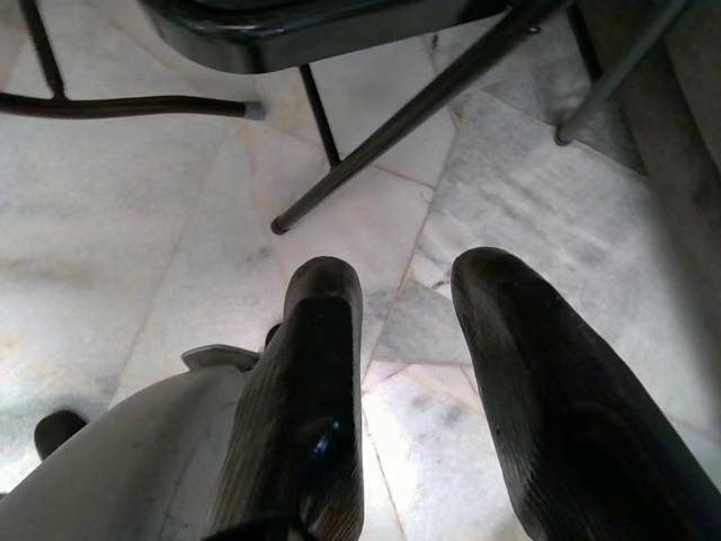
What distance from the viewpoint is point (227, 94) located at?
650 millimetres

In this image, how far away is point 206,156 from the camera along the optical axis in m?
0.644

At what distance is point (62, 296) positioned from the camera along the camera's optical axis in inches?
24.85

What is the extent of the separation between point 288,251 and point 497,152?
33.5cm

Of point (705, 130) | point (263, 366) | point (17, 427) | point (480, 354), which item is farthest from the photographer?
point (17, 427)

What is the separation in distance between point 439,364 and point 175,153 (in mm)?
480

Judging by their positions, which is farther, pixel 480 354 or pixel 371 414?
pixel 371 414

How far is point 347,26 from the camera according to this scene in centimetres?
24.3

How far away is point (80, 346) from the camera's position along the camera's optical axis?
2.060 feet

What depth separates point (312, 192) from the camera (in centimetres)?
48.5

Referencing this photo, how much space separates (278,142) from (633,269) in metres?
0.549

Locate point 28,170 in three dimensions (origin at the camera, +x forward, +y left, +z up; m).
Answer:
(0.642, 0.471, 0.137)

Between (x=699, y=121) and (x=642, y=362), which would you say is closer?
(x=699, y=121)

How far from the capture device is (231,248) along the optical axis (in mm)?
637

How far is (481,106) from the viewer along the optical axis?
0.667 meters

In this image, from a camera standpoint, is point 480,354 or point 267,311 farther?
point 267,311

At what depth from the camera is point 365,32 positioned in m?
0.249

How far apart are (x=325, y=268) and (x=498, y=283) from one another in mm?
33

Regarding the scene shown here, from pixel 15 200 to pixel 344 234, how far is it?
46.8 cm

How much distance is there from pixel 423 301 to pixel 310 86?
1.064ft

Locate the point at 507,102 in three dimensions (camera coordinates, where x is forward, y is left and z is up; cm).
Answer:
(66.9, -21.6, 24.4)

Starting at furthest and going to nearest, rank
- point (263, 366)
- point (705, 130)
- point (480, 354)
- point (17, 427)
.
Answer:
point (17, 427), point (705, 130), point (480, 354), point (263, 366)

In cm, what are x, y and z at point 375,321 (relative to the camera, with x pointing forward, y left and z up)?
(64.3, -2.1, -7.7)
